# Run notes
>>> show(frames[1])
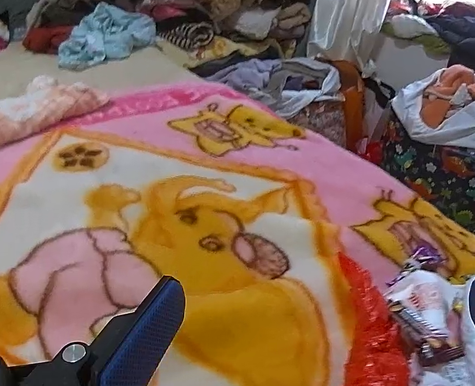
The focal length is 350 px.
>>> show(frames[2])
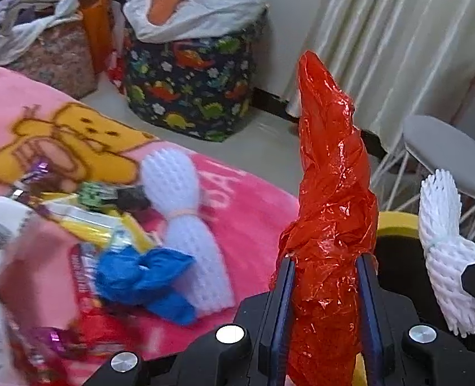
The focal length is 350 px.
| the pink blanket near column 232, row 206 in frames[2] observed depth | 37 centimetres |
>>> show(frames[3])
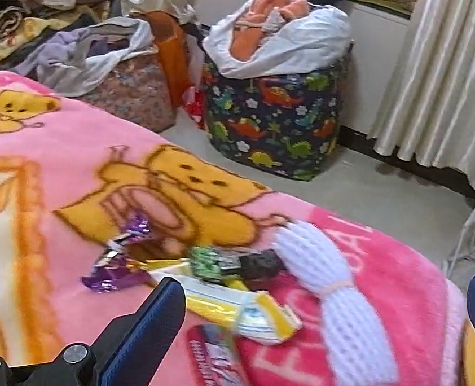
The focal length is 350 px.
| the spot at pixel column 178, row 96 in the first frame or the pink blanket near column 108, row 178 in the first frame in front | the pink blanket near column 108, row 178 in the first frame |
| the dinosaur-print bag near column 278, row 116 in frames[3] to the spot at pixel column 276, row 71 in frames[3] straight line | 15 centimetres |
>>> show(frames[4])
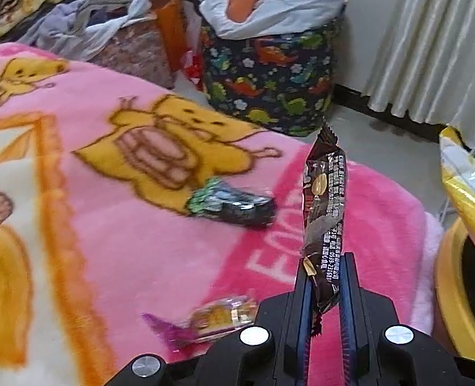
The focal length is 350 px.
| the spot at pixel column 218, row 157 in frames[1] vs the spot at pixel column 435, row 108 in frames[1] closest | the spot at pixel column 218, row 157 in frames[1] |
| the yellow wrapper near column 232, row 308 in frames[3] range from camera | 24 centimetres |
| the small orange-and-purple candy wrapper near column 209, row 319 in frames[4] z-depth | 23 centimetres |
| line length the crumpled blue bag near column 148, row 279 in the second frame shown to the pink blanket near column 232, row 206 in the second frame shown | 16 centimetres |
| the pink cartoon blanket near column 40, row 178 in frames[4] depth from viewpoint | 32 centimetres |
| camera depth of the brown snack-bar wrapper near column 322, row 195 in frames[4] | 12 centimetres |
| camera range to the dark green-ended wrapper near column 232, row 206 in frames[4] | 31 centimetres |
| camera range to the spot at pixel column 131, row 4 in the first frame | 135 centimetres |
